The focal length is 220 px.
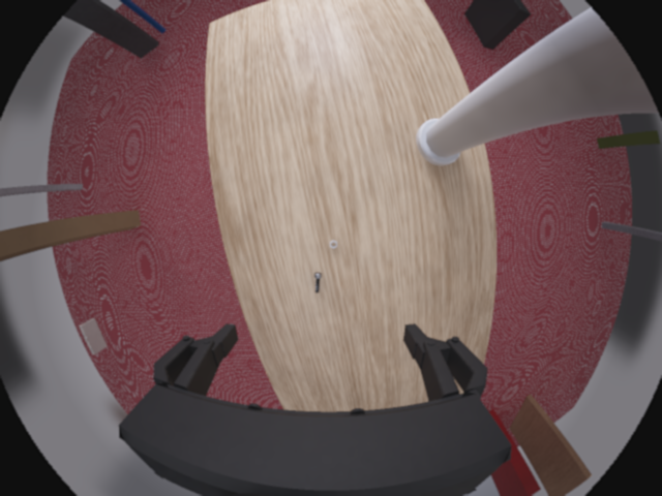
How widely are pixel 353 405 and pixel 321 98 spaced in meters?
0.713

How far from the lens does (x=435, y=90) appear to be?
1.084ft

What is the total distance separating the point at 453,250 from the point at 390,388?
1.196 feet

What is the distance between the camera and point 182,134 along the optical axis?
3.670 ft

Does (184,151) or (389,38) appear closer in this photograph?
(389,38)

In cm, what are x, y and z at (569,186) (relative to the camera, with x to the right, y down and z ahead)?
(203.1, -52.4, 102.6)

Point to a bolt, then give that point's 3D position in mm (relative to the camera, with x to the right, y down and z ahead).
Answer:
(318, 277), at (-23, 53, 397)

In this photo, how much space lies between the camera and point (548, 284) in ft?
3.916

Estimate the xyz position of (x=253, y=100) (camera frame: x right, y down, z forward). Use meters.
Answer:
(-0.153, -0.293, 0.352)

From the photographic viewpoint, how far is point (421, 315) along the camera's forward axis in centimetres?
41.9

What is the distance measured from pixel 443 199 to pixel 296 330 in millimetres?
393

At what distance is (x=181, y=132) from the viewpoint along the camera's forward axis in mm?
1116

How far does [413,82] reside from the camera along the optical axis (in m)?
0.331

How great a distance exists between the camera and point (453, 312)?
0.416 m

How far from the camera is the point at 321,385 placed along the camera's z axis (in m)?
0.466

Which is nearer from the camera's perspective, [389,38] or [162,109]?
[389,38]

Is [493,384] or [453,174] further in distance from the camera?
[493,384]

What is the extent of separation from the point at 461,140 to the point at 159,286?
1.920m
